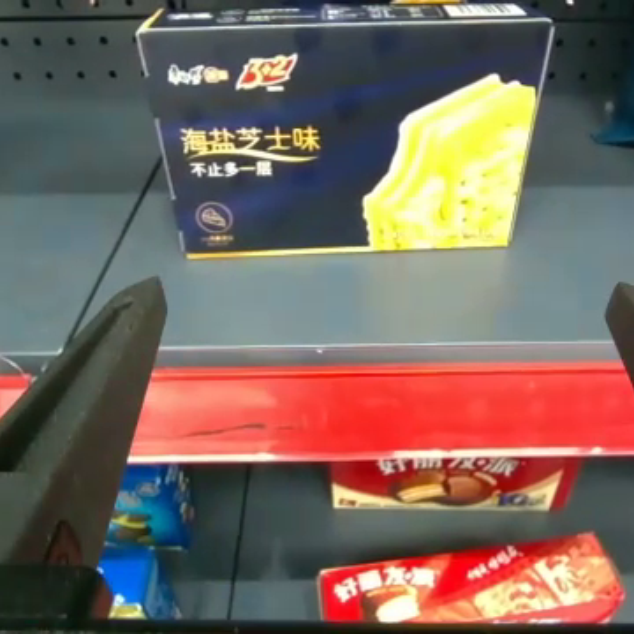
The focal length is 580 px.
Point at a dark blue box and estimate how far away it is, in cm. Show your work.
Position in the image: (347, 131)
Endpoints: (159, 135), (534, 122)
Apparent size = √((534 − 159)² + (135 − 122)²) = 375 px
Real size ≈ 15.7 cm
Depth = focal length × real size / apparent size = 580 × 15.7 / 375 = 24.3 cm
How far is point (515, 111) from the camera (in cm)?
23.8
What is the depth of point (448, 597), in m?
0.45
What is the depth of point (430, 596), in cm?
45.0
